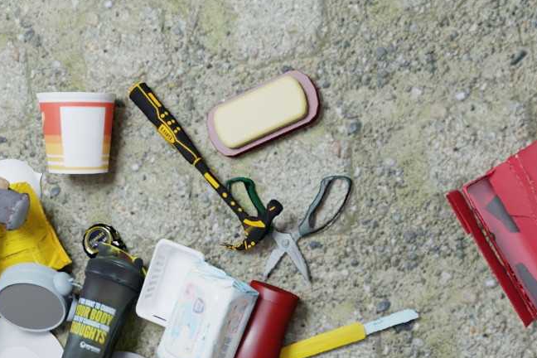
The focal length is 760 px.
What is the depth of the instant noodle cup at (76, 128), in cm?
120.4
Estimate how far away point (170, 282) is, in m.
1.173
